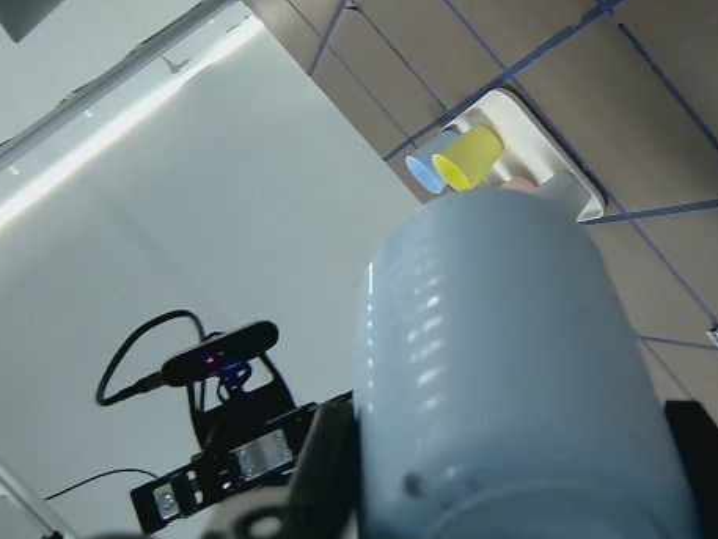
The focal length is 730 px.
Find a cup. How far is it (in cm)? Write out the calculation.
Pixel: (468, 157)
Opposite edges: (445, 179), (493, 132)
Apparent size = √((493 - 445)² + (179 - 132)²) = 67 px
Real size ≈ 9.9 cm
Distance = focal length × real size / apparent size = 730 × 9.9 / 67 = 107.9 cm
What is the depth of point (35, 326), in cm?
240.6
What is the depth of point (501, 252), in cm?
15.1
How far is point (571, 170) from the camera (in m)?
0.954
